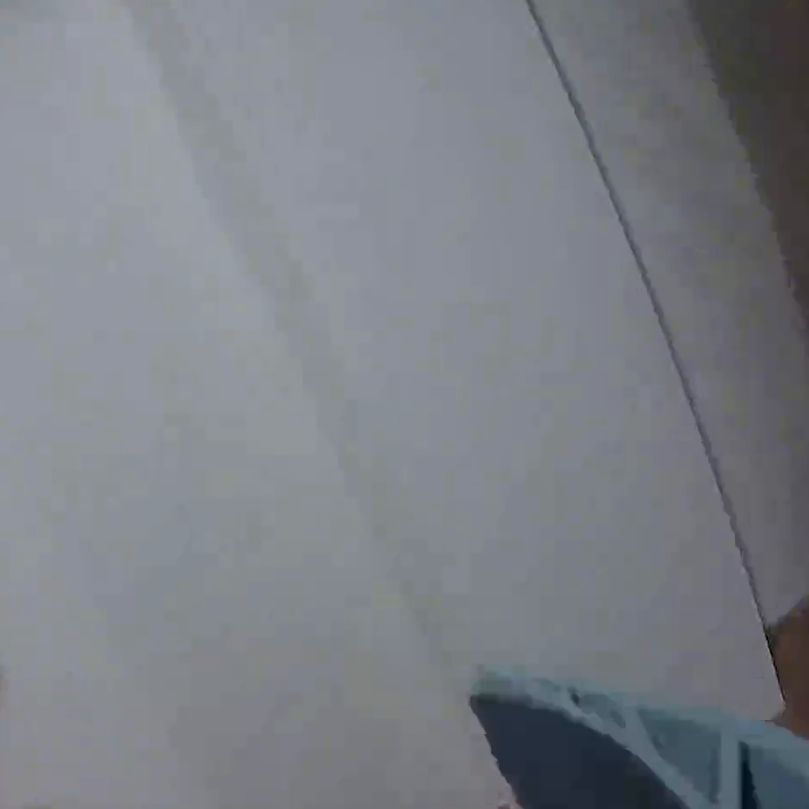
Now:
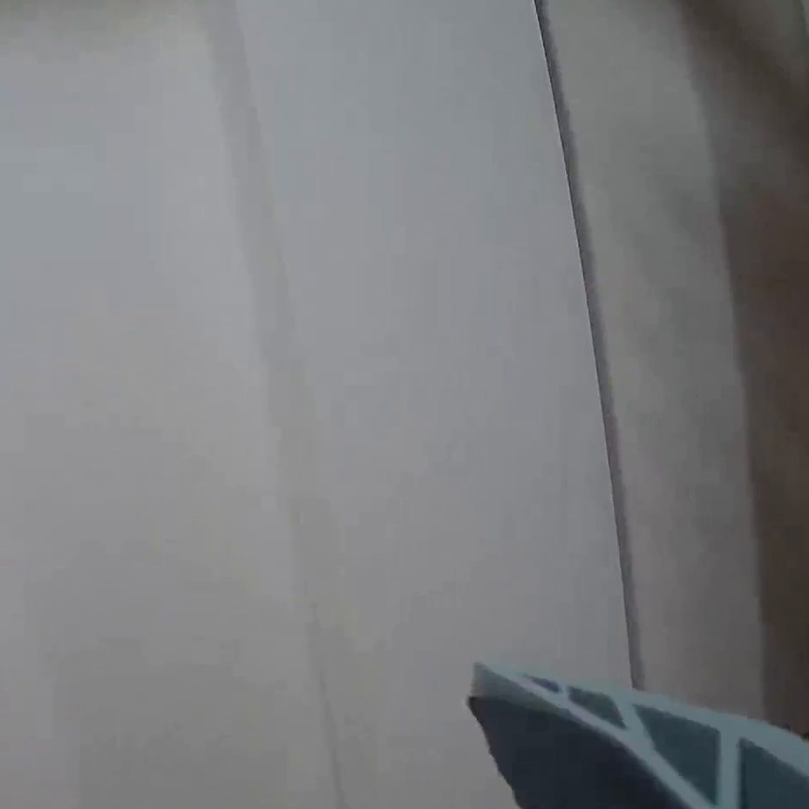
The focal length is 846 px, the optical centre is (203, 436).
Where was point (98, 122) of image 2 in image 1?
[25, 104]
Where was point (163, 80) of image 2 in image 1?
[79, 39]
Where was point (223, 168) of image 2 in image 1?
[170, 114]
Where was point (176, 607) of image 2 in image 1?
[252, 582]
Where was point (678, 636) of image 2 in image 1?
[760, 462]
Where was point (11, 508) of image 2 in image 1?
[56, 533]
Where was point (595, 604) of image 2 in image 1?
[678, 458]
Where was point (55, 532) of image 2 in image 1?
[107, 544]
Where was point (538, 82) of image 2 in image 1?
out of view
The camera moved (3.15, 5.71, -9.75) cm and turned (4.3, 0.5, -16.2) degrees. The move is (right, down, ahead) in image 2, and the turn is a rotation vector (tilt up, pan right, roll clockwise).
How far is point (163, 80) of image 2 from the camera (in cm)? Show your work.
In image 1: (79, 39)
Lens distortion: too large to triangulate
Depth ≈ 141.0 cm
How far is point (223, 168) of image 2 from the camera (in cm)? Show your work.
In image 1: (170, 114)
Lens distortion: small
Without the rotation = (170, 114) rotated by (-4.3, -0.5, 16.2) degrees = (244, 186)
Shift in x = 244 - 223 = 21 px
Pixels from centre = 244 - 203 = 41 px
Depth = (focal length × move right - pixels from centre × move ahead) / shift = (846 × 3.15 - 41 × (-9.75)) / 21 = (2664.9 - (-399.75)) / 21 = 3064.65 / 21 = 145.9 cm
